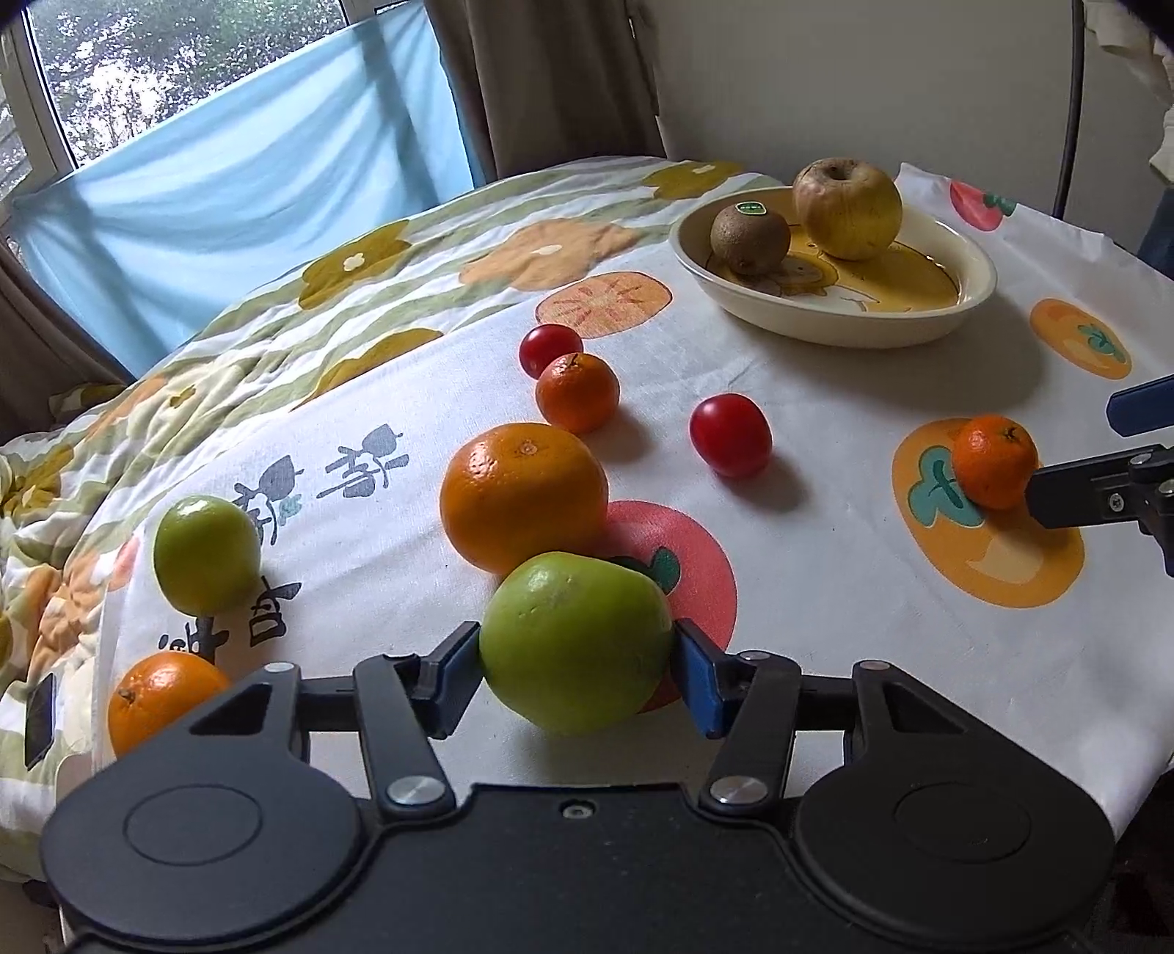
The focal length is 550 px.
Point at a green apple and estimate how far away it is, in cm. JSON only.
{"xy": [577, 643], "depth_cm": 12.1}
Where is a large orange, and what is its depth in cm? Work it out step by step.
Pixel: (522, 495)
Edges: (440, 519), (603, 471)
Span in the image = √((603 − 440)² + (519 − 471)²) = 170 px
True span ≈ 5.6 cm
Distance from the camera = focal length × true span ÷ span in the image = 550 × 5.6 ÷ 170 = 18.1 cm
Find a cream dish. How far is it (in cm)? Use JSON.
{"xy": [829, 331], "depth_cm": 22.6}
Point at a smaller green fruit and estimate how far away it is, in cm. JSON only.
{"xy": [208, 552], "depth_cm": 19.7}
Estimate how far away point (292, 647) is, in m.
0.199
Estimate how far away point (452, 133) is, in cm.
124.5
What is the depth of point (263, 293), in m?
1.009
